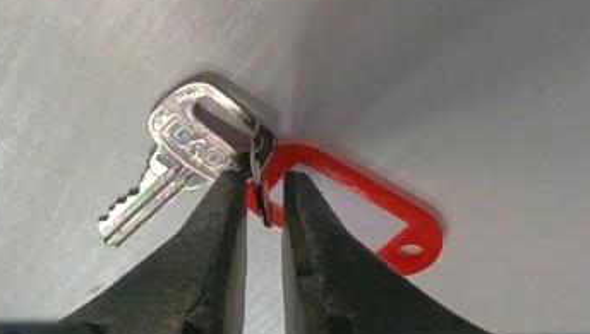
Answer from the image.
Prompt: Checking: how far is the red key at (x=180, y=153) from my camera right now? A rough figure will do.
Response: 16 cm

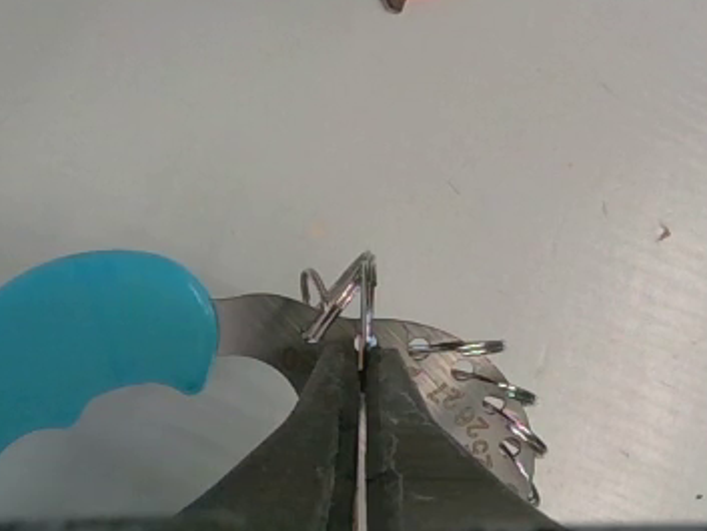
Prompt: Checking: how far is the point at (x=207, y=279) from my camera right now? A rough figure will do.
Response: 23 cm

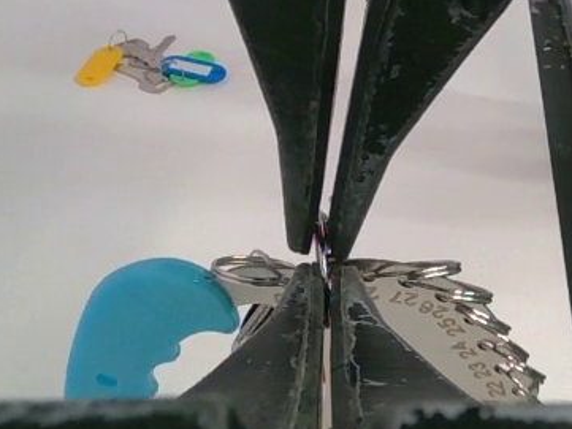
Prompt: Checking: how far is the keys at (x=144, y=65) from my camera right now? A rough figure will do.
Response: 51 cm

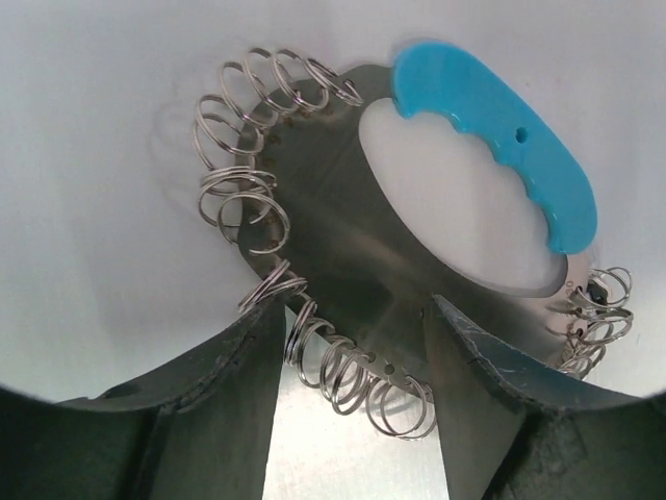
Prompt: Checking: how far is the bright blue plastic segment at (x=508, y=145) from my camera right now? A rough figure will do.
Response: 18 cm

